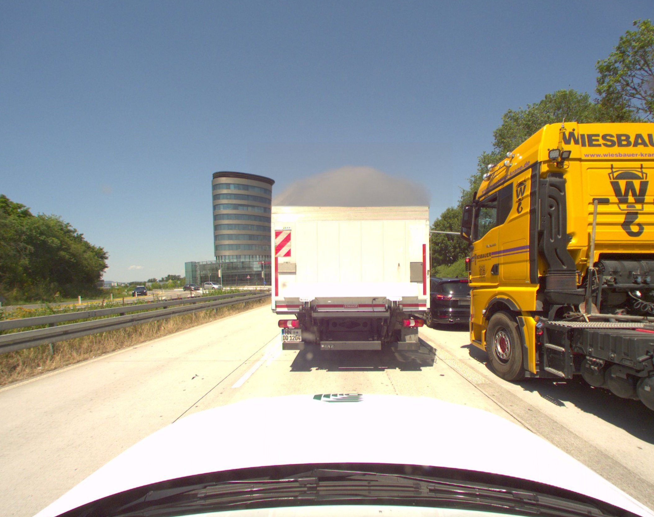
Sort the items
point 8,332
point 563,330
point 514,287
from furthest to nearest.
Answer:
point 8,332
point 514,287
point 563,330

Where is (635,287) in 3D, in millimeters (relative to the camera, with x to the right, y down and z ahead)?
(3945, 368, 3760)

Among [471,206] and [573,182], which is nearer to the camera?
[573,182]

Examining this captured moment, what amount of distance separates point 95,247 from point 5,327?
72.8 meters

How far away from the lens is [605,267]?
12.6 ft

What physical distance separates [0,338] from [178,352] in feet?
8.99

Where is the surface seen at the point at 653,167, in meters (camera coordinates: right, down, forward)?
(4.35, -1.19, 4.01)

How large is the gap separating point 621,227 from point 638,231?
0.82 ft

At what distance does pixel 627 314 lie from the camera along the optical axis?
3.64 meters

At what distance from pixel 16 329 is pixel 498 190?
9.39 meters

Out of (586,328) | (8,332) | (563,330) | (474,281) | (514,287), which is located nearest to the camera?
(586,328)

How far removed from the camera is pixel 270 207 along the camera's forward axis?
16.3ft

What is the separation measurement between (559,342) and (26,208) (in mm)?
42267

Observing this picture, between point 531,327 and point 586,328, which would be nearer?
point 586,328

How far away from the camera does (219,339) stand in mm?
8096

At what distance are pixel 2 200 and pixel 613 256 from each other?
1696 inches

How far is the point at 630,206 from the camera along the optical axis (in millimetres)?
3927

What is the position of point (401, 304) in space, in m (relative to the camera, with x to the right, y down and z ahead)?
(1.21, 0.74, 4.83)

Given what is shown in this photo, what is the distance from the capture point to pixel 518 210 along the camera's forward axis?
4.31m

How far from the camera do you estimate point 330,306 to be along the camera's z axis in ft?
16.0

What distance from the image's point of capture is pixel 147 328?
9.00 metres

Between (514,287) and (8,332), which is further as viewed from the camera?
(8,332)

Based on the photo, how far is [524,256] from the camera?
4.11 metres
